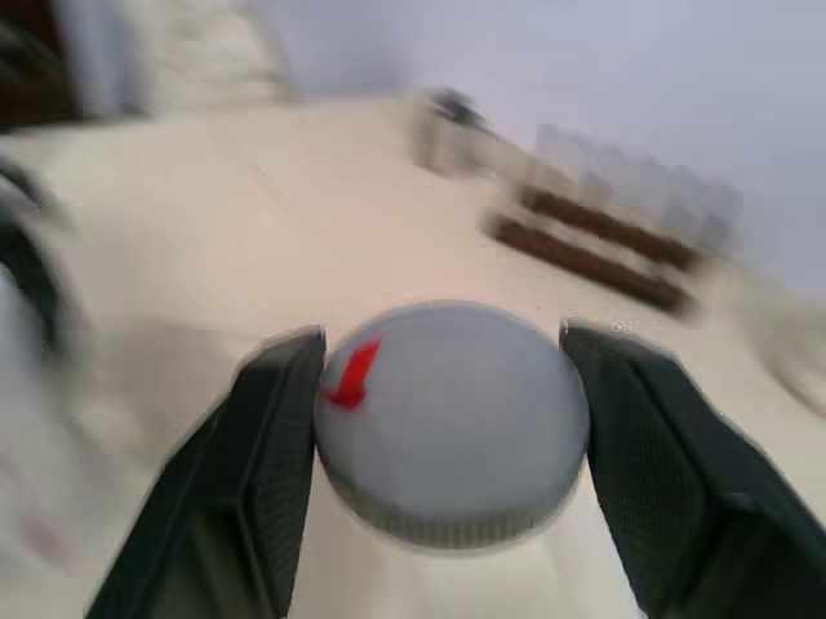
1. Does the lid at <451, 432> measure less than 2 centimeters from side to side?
No.
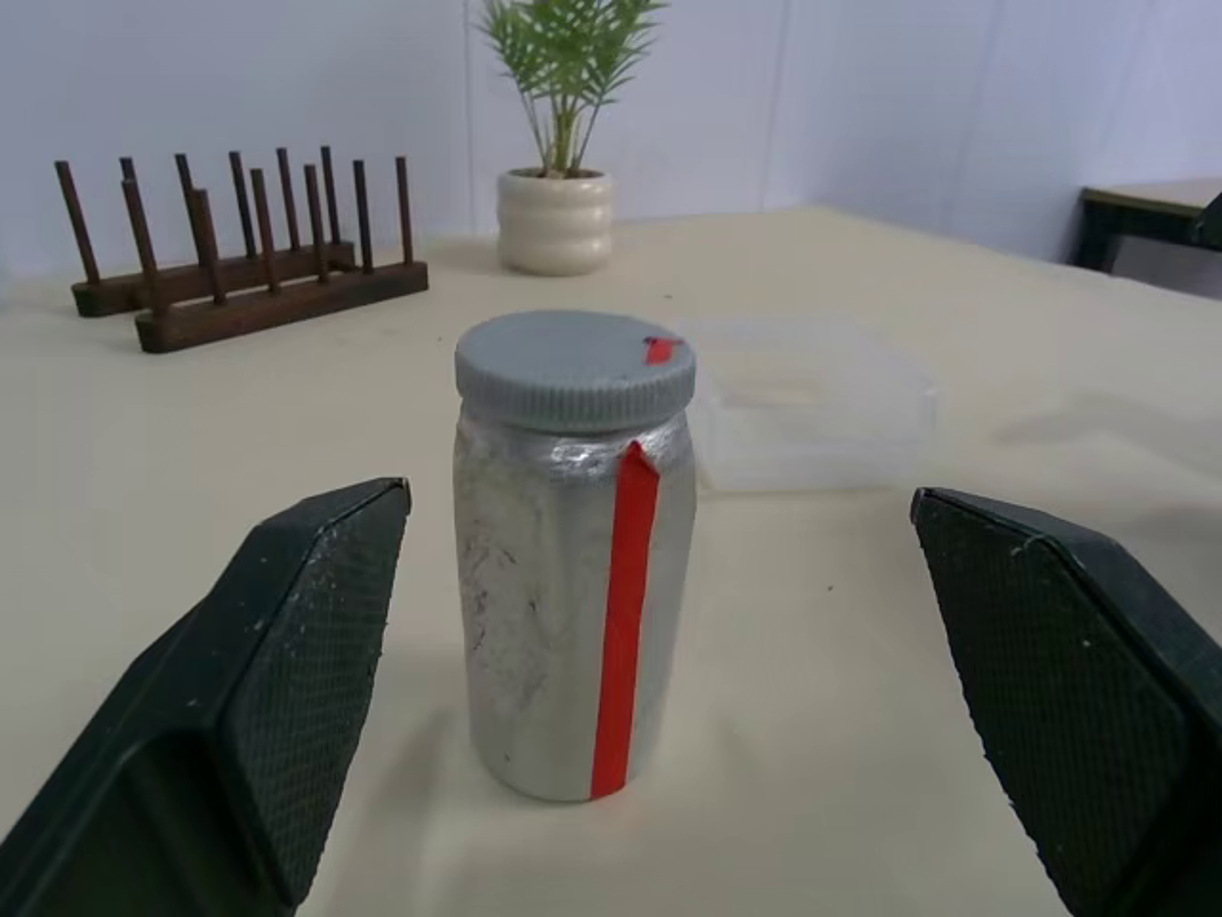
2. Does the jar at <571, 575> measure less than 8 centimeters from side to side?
Yes.
